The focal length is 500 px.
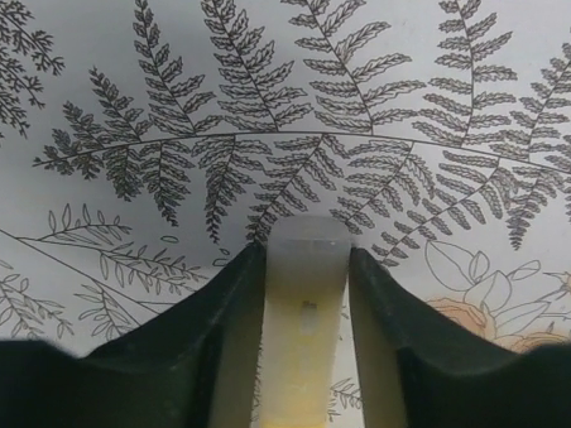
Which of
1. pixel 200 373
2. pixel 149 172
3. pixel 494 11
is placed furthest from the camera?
pixel 149 172

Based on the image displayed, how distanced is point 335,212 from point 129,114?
6.2 centimetres

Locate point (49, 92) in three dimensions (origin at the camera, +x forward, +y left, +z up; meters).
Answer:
(0.124, 0.058, 0.030)

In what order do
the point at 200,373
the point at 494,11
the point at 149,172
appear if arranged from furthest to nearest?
the point at 149,172 → the point at 494,11 → the point at 200,373

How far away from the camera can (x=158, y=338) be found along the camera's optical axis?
0.265ft

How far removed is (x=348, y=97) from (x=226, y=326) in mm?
66

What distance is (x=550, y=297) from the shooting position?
0.530 ft

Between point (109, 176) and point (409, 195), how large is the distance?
8.4cm

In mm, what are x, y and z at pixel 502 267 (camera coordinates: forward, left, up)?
(154, -69, -17)

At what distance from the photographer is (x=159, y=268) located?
15.5cm

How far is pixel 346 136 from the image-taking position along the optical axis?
13.0 centimetres

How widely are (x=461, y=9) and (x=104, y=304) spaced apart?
0.446 ft

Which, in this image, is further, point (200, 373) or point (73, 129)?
point (73, 129)

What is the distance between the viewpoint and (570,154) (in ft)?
0.433

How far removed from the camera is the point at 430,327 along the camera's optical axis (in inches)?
3.35

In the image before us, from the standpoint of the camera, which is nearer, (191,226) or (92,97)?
(92,97)

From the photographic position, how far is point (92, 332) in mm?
170

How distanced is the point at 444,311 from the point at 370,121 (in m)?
0.075

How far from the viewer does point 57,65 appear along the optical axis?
0.393ft

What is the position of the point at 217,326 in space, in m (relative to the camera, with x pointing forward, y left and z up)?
(0.087, 0.012, -0.019)

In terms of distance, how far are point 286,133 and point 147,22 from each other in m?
0.042

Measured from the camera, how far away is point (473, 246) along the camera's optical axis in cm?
15.0

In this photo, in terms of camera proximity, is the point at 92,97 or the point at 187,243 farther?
the point at 187,243
